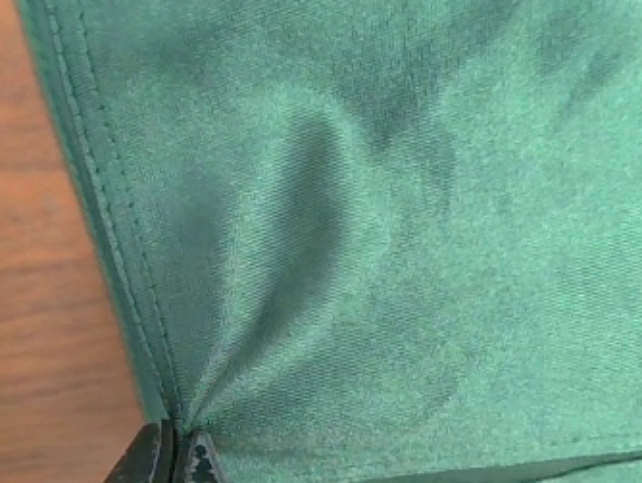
how far is the cloth at (443,135) in front of gripper along the direction its pointing
Use a full sentence.
Answer: The forward distance from the fingertips along the approach axis to the cloth at (443,135) is 3.9 centimetres.
Is the tool tip left of the cloth at (443,135)?
Answer: Yes
